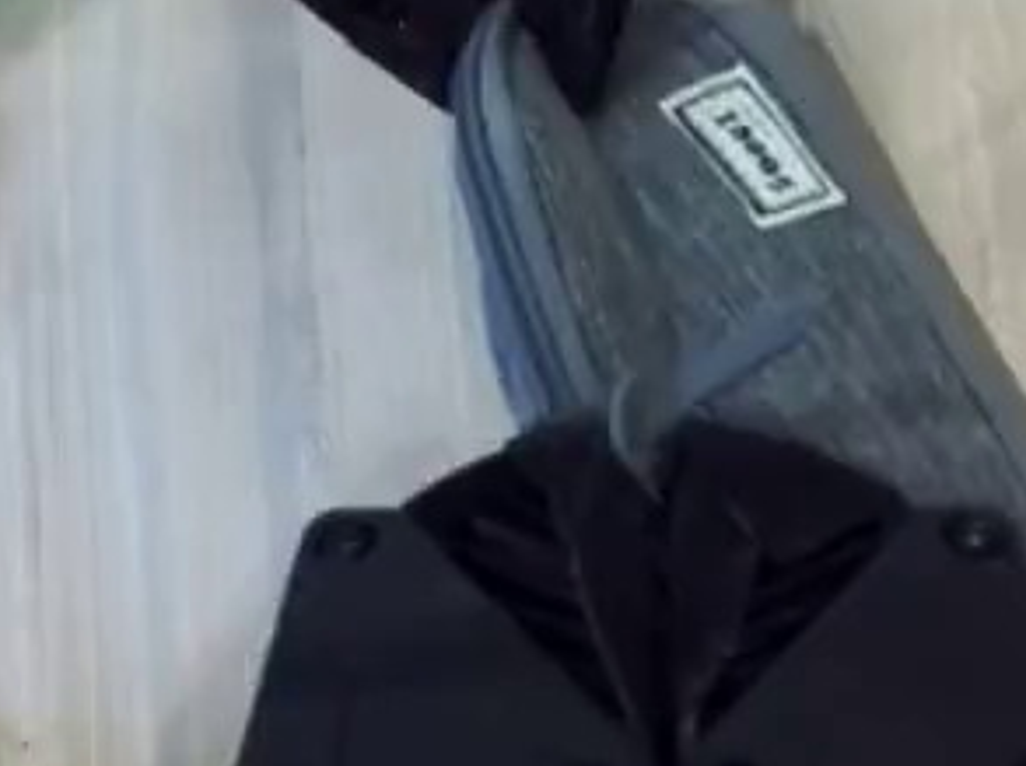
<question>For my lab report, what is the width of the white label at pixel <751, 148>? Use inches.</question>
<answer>0.7 inches</answer>
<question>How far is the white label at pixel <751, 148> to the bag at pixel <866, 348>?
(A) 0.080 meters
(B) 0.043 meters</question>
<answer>(B) 0.043 meters</answer>
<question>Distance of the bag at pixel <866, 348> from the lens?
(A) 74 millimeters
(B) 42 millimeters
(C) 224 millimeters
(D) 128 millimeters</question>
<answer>(C) 224 millimeters</answer>
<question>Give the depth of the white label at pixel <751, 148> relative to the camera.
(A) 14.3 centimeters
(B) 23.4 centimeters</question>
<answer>(B) 23.4 centimeters</answer>
